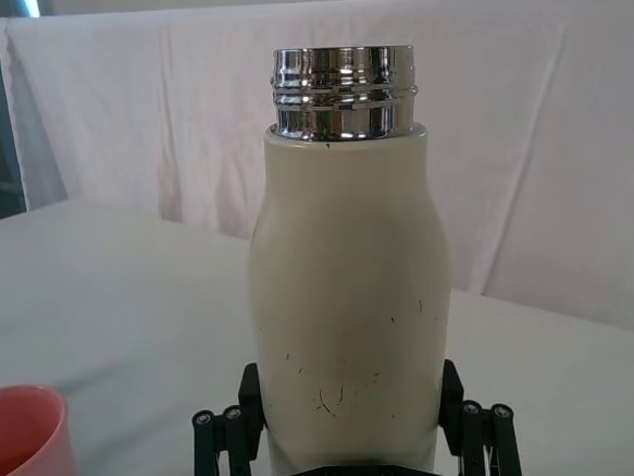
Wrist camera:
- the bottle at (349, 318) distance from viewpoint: 12.3 centimeters.
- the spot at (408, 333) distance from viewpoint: 12.9 centimeters.
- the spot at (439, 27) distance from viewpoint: 45.0 centimeters.
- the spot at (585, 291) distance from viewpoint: 46.4 centimeters.
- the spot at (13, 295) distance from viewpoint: 49.0 centimeters.
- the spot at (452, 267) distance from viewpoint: 53.4 centimeters.
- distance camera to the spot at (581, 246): 45.1 centimeters.
